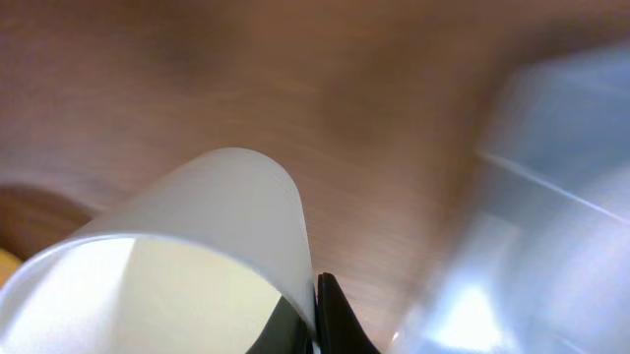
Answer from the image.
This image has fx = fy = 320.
How much distance separates the camera from the spot at (392, 127)? (Unit: cm) Tell me briefly. Answer: 22.9 cm, roughly.
I need the actual distance from the spot at (564, 40) to the spot at (80, 219), not the on-screen one. (Unit: cm) Tell me briefly. Answer: Close to 36.5 cm.
Would the spot at (478, 304) be more than 10 cm from the camera in this shot? (yes/no) Answer: yes
the depth at the spot at (80, 219)? (Unit: cm) Answer in a sentence. Answer: The camera is 22.1 cm from the spot at (80, 219).
How far is it from the spot at (142, 95) over to the spot at (392, 127)? (Unit: cm) Answer in a sentence. Answer: That's roughly 16.9 cm.
